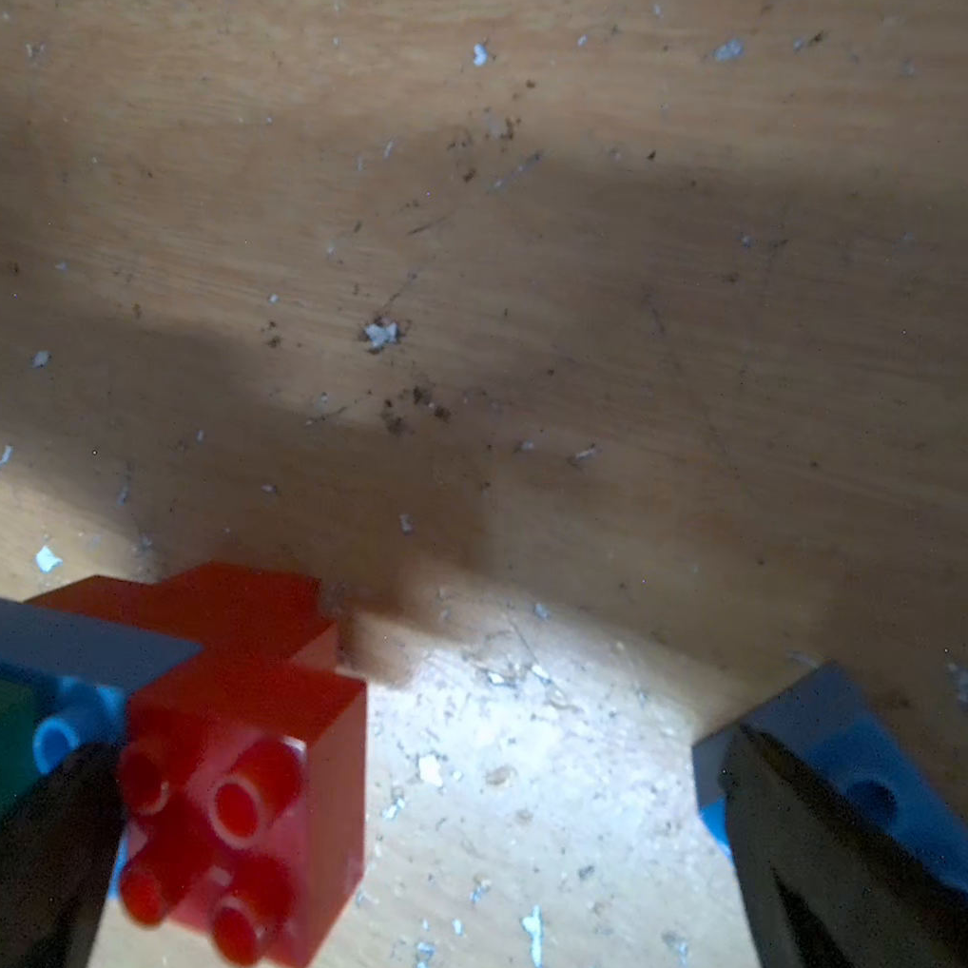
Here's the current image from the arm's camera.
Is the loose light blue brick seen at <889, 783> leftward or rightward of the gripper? Pretty sure it's right.
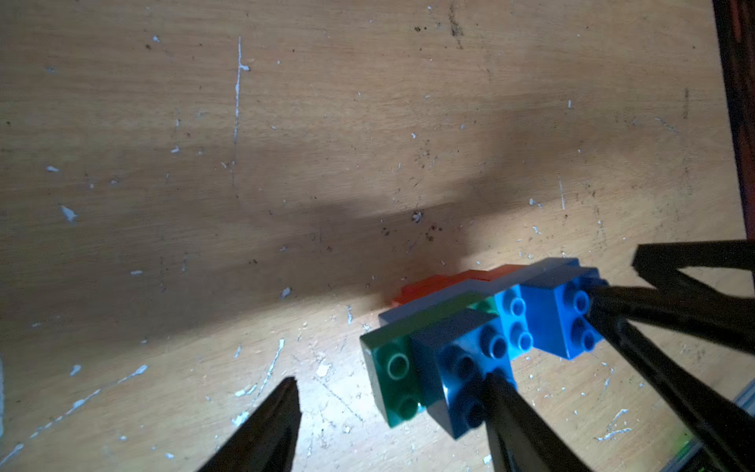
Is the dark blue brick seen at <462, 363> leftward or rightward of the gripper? Pretty sure it's right.
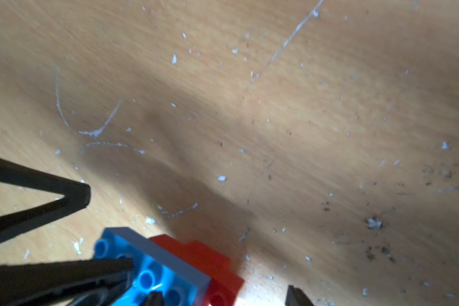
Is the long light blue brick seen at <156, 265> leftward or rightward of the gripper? Pretty sure it's left.
